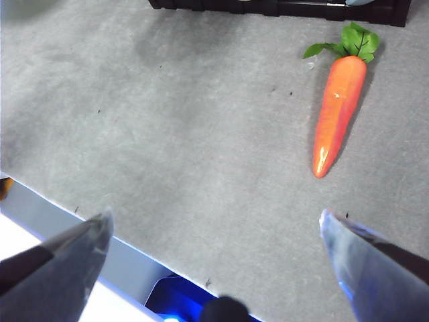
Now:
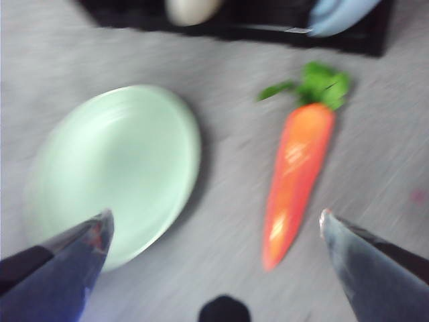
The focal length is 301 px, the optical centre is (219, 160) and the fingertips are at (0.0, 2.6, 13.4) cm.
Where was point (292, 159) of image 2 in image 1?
[335, 96]
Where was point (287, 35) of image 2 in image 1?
[325, 9]
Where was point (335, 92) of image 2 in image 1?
[368, 48]
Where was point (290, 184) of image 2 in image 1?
[333, 115]
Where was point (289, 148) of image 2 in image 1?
[332, 89]
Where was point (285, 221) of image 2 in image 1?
[330, 143]
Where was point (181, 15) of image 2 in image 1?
out of view
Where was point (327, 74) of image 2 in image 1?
[362, 33]
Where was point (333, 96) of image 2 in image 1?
[366, 51]
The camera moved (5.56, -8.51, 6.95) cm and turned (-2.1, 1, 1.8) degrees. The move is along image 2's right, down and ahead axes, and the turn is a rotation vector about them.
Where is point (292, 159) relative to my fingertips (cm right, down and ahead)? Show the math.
In image 1: (335, 96)
Lens distortion: small
Corrected for the turn = (335, 96) rotated by (2.1, -1, -1.8) degrees = (328, 81)
Disparity in y = 81 - 159 = -78 px
Pixels from centre = 81 - 160 = -79 px
Depth = (focal length × move down - pixels from centre × move ahead) / disparity = (301 × (-8.51) - (-79) × 6.95) / (-78) = (-2561.51 - (-549.05)) / (-78) = -2012.46 / (-78) = 25.8 cm
Right of the camera = (x - centre x) × depth / focal length = (292 - 219) × 25.8 / 301 = 6.3 cm
Down from the camera = (y - centre y) × depth / focal length = (159 - 160) × 25.8 / 301 = -0.1 cm
From the fingertips = (right, down, depth) - fingertips = (6.3, -0.1, 25.8) - (0.0, 2.6, 13.4) = (6.3, -2.7, 12.4) cm
Would closing now pinch that exact spot? no
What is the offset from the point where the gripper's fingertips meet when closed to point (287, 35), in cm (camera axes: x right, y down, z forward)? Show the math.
In image 1: (325, 9)
Lens distortion: small
Corrected for the turn = (325, 9) rotated by (2.1, -1, -1.8) degrees = (316, -7)
Disparity in y = -7 - 35 = -42 px
Pixels from centre = -7 - 160 = -167 px
Depth = (focal length × move down - pixels from centre × move ahead) / disparity = (301 × (-8.51) - (-167) × 6.95) / (-42) = (-2561.51 - (-1160.65)) / (-42) = -1400.86 / (-42) = 33.4 cm
Right of the camera ≈ 7.5 cm
Down from the camera ≈ -13.6 cm
From the fingertips = (right, down, depth) - fingertips = (7.5, -13.6, 33.4) - (0.0, 2.6, 13.4) = (7.5, -16.2, 20.0) cm
Would closing now pinch that exact spot? no
